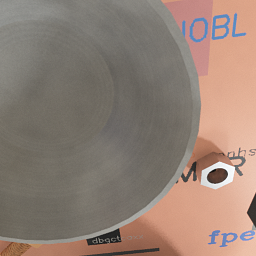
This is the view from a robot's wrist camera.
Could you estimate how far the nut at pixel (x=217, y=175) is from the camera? 17.2 cm.
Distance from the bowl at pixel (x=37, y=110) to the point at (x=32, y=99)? 0.7 cm.
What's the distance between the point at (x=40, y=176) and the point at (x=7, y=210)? 2.5 cm.
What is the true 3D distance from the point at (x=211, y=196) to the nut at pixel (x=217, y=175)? 2.3 cm.
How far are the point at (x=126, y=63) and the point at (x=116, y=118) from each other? 3.2 cm.
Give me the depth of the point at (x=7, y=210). 13.7 cm.
